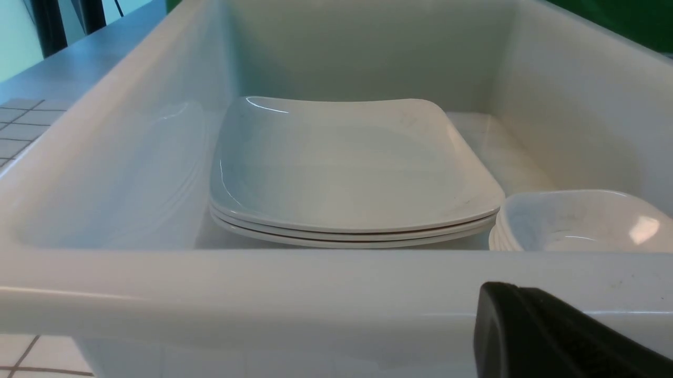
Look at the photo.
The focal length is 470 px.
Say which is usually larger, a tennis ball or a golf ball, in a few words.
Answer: A tennis ball
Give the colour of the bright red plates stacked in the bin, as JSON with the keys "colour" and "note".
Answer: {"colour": "white", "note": "The stacked plates are white, not bright red."}
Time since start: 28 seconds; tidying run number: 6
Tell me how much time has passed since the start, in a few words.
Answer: 28 seconds
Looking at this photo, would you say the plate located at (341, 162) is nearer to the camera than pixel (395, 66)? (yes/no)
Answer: Yes
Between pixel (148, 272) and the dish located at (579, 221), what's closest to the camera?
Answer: Pixel (148, 272)
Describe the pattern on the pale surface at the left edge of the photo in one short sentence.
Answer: It has dark lines crossing in a grid, like tiles.
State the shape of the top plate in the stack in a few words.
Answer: Square with rounded corners
